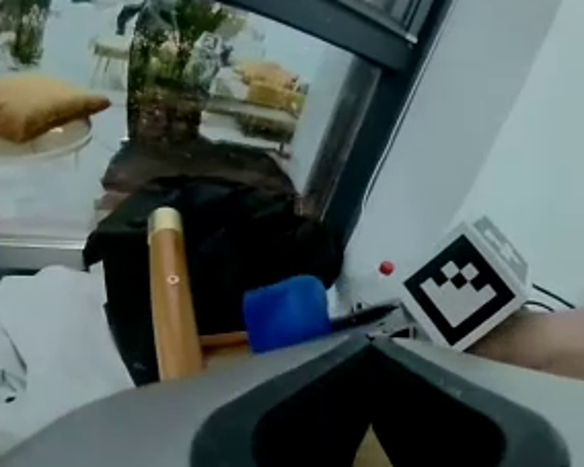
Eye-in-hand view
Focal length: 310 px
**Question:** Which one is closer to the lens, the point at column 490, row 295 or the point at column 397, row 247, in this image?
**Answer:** The point at column 490, row 295.

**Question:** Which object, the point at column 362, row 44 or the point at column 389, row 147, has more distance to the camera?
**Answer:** The point at column 389, row 147.

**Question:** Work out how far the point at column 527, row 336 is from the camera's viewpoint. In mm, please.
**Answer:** 156 mm.

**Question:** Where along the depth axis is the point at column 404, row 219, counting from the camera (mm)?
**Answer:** 666 mm.

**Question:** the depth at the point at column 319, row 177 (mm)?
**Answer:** 911 mm.

